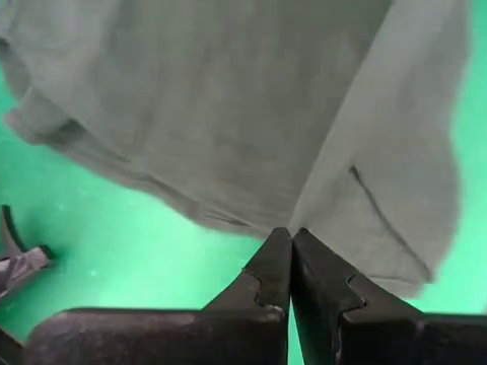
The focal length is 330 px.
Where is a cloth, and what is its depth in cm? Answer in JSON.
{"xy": [186, 92], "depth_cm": 24.3}
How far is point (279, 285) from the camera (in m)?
0.067
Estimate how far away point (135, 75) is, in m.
0.244
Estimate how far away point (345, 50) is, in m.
0.238
